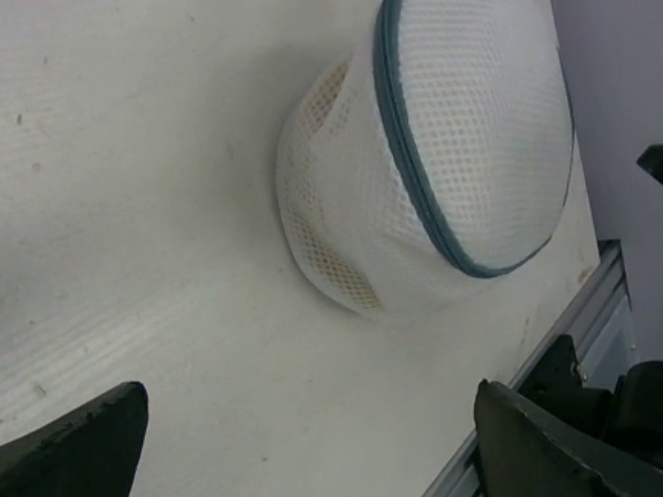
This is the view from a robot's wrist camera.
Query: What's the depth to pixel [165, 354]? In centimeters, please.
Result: 27.4cm
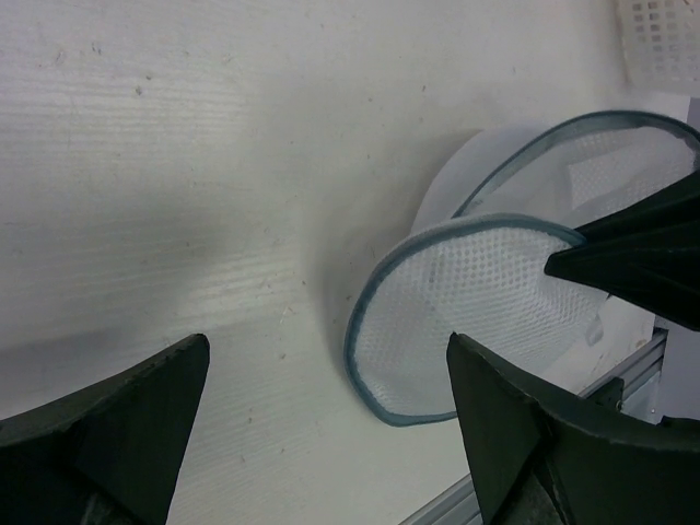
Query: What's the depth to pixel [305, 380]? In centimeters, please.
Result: 23.7cm
